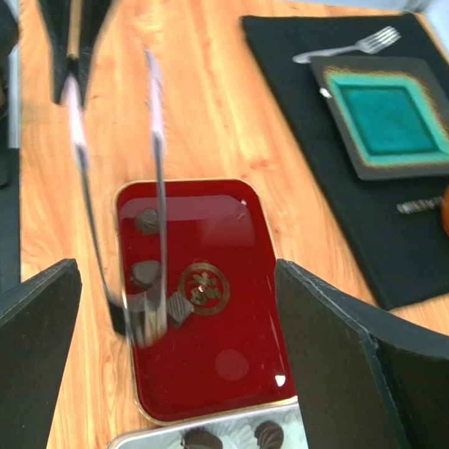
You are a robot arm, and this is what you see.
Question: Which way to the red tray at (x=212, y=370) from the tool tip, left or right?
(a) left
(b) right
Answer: b

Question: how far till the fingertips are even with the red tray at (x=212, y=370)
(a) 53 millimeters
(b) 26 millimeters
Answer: a

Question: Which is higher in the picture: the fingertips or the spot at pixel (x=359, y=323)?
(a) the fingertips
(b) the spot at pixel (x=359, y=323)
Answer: a

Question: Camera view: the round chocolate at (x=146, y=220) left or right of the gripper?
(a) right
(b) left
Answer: b

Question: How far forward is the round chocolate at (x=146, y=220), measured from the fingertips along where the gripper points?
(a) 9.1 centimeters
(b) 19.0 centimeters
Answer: b

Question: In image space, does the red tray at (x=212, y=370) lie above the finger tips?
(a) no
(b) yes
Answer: a

